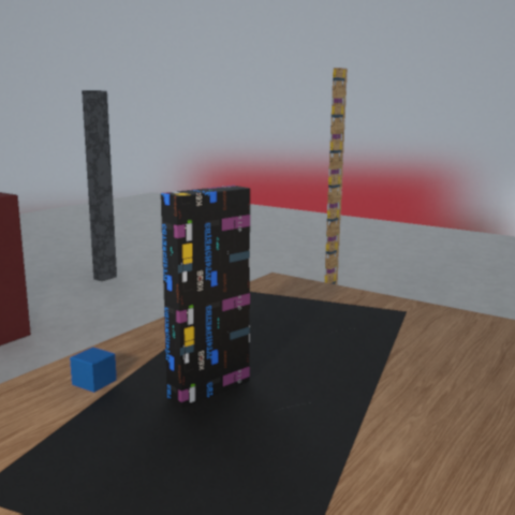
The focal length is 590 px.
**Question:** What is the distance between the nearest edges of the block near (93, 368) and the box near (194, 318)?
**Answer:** 3.3 inches

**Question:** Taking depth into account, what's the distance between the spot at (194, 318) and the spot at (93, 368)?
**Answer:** 5.9 inches

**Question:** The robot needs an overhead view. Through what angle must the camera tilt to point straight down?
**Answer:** 75 degrees

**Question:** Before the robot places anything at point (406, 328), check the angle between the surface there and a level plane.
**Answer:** 0 degrees

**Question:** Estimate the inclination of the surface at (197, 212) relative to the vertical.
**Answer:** 0 degrees

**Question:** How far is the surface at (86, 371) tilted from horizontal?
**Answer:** 90 degrees

